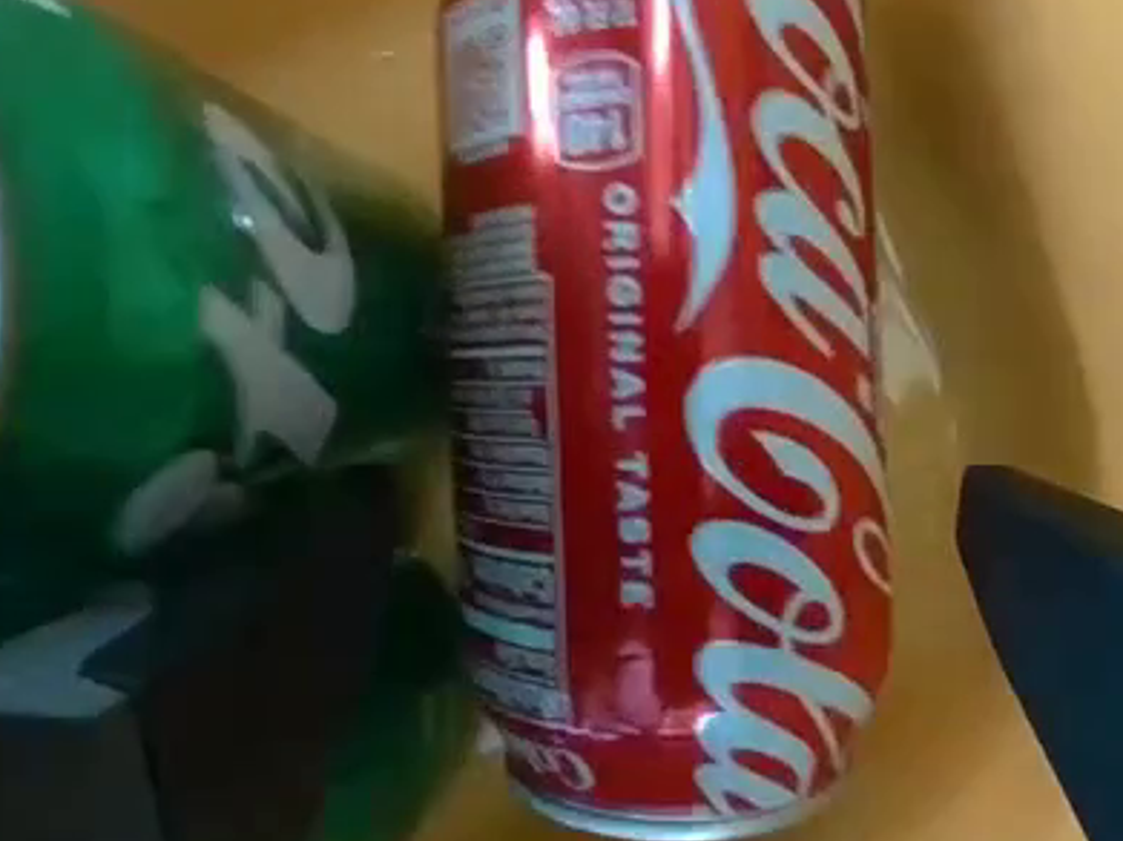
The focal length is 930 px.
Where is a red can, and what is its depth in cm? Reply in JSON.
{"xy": [673, 368], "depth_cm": 10.3}
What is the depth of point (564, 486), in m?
0.105
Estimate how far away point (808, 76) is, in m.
0.108
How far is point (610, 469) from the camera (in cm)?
10.4
